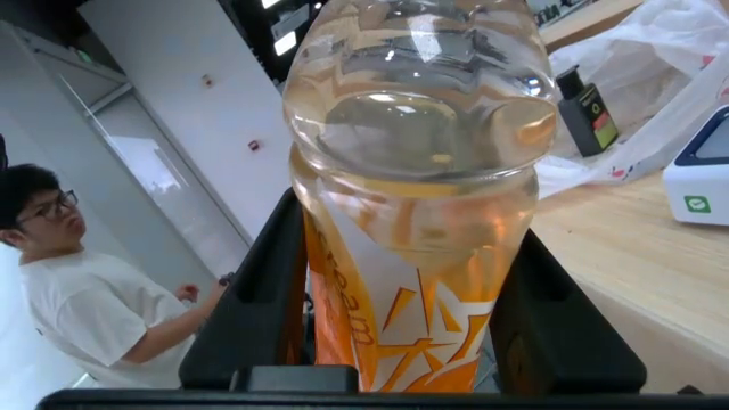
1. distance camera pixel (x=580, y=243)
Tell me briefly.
The distance between the lens and pixel (x=580, y=243) is 396 mm.
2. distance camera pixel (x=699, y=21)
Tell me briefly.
Seen from the camera, pixel (x=699, y=21) lies at a depth of 398 mm.
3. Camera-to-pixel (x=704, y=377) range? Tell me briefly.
In camera coordinates, pixel (x=704, y=377) has a depth of 228 mm.
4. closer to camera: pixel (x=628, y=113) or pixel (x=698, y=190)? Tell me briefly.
Out of pixel (x=628, y=113) and pixel (x=698, y=190), closest to the camera is pixel (x=698, y=190).
